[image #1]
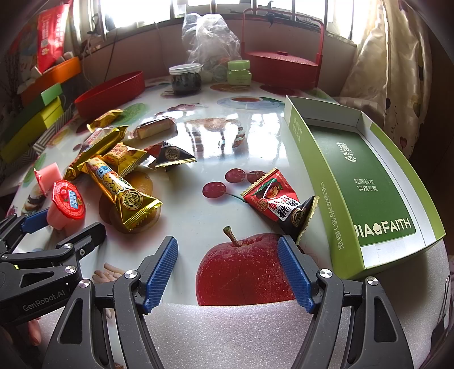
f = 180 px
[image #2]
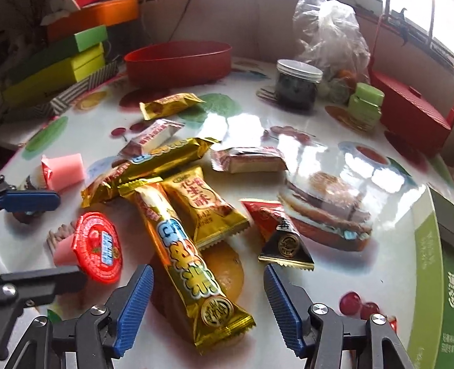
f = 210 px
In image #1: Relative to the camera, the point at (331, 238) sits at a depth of 11 centimetres.
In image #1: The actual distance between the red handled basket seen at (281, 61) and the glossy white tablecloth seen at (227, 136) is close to 29 centimetres.
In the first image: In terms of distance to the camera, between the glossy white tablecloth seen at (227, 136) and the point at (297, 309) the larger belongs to the glossy white tablecloth seen at (227, 136).
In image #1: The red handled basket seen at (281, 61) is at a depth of 31 centimetres.
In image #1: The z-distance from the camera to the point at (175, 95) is 32 centimetres.
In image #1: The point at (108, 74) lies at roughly 44 centimetres from the camera.
